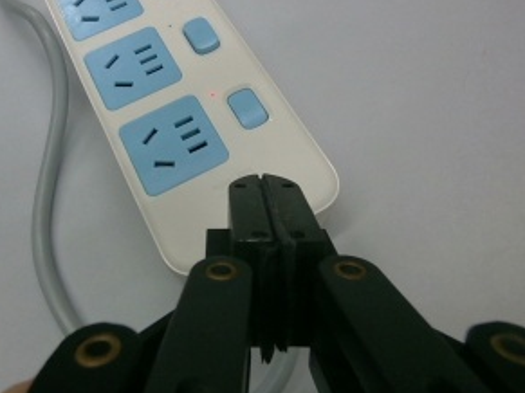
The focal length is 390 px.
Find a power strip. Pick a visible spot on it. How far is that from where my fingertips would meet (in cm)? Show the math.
Where the fingertips would meet: at (264, 202), depth ≈ 11.2 cm
Power strip: at (204, 127), depth ≈ 15.3 cm
Forward = object depth - fingertip depth = 15.3 - 11.2 = 4.1 cm
Right of the fingertips ≈ -1.9 cm
Down from the fingertips ≈ -2.7 cm
Straight-line distance = √(forward² + right² + down²) = √(4.1² + (-1.9)² + (-2.7)²) = 5.3 cm
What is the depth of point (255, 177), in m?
0.120
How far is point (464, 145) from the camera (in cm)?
17.7
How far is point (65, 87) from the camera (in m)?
0.185
